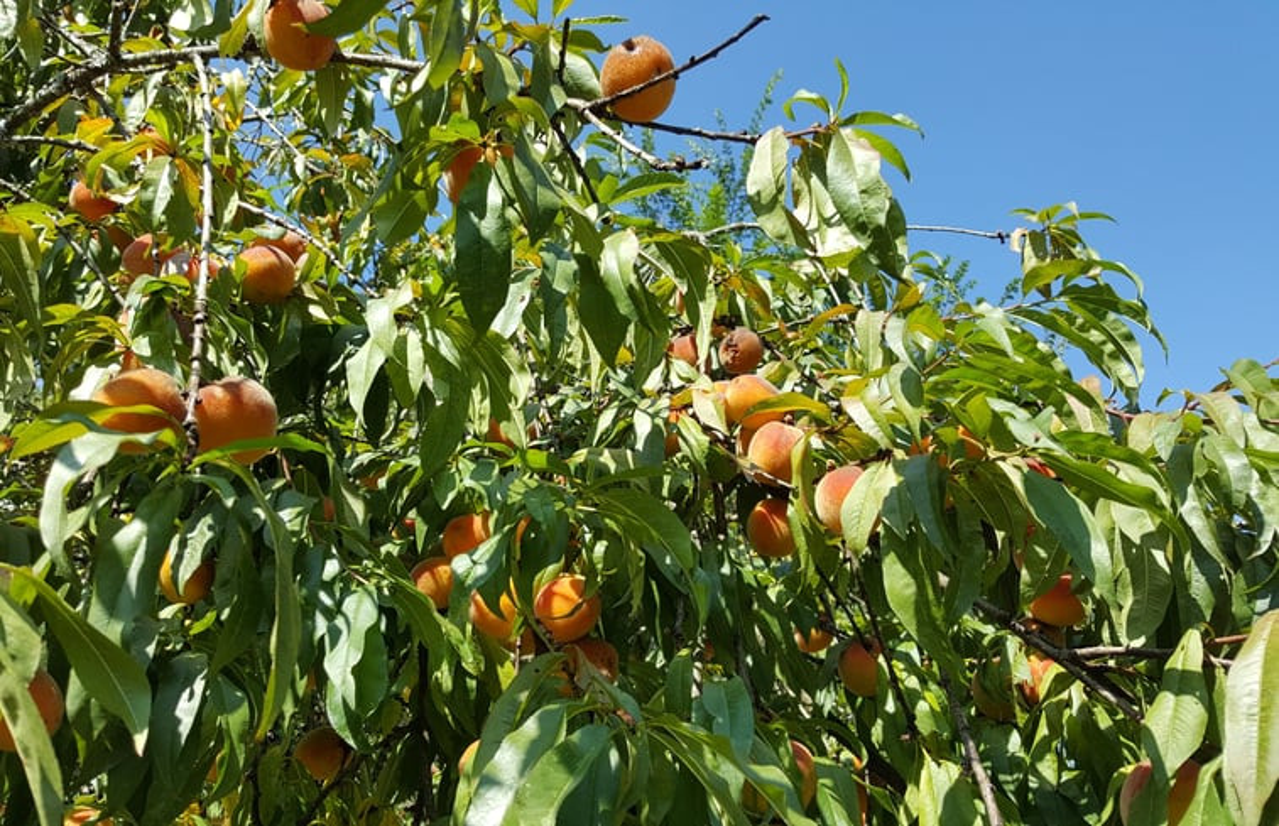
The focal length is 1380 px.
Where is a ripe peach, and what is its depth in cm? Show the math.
Location: (142, 394)
Edges: (93, 397), (185, 409)
Span in the image = sqrt((185 - 93)^2 + (409 - 397)^2) = 93 px
Real span ≈ 6.6 cm
Depth = focal length * real span / span in the image = 1380 * 6.6 / 93 = 97.9 cm
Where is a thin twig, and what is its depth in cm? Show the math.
Location: (203, 266)
Edges: (193, 458), (203, 59)
Span in the image = sqrt((203 - 193)^2 + (458 - 59)^2) = 399 px
Real span ≈ 30.2 cm
Depth = focal length * real span / span in the image = 1380 * 30.2 / 399 = 104.5 cm
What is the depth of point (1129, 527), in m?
1.06
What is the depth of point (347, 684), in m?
1.02
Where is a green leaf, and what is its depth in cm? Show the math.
Location: (93, 657)
Edges: (5, 565), (146, 740)
Span in the image = sqrt((146 - 5)^2 + (740 - 565)^2) = 225 px
Real span ≈ 12.4 cm
Depth = focal length * real span / span in the image = 1380 * 12.4 / 225 = 76.1 cm
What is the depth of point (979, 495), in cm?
110.8
